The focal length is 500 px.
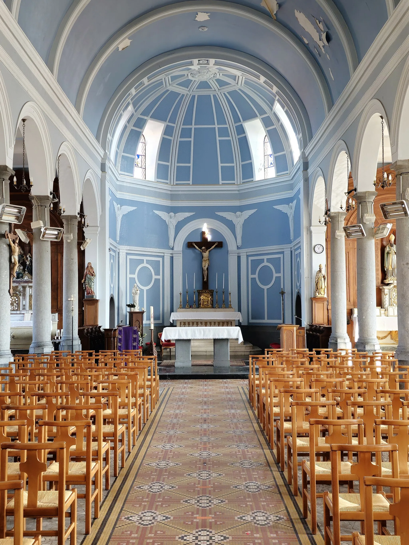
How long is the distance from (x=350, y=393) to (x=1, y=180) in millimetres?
6822

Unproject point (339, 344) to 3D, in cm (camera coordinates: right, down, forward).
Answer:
(366, 194, 1348)

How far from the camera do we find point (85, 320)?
52.4 ft

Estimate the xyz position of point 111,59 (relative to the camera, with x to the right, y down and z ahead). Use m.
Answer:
(-2.69, -6.15, 14.41)

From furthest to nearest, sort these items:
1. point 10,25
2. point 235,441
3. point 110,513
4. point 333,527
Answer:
point 10,25, point 235,441, point 110,513, point 333,527

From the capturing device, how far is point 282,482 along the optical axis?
5.06m

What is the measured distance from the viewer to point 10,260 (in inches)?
363

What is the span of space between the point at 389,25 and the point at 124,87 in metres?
9.55

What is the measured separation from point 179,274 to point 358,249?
11.8 meters

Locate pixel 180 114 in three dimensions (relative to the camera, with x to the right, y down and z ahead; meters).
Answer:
(-1.02, -6.79, 21.44)

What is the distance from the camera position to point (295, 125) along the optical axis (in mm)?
17516

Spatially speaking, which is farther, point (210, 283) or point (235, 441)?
point (210, 283)

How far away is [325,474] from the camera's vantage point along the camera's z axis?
150 inches

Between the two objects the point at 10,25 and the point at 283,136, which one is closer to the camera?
the point at 10,25

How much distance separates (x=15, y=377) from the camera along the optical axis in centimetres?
742

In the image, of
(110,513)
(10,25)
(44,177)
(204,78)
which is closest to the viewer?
(110,513)

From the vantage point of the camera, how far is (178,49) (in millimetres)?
16500

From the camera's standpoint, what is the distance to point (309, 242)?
16.6 meters

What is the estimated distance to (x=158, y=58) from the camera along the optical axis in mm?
16344

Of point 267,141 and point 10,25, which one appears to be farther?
point 267,141

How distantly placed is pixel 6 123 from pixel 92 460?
626 centimetres

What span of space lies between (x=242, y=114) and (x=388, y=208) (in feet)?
48.1

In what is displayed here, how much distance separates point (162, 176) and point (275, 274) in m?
6.63
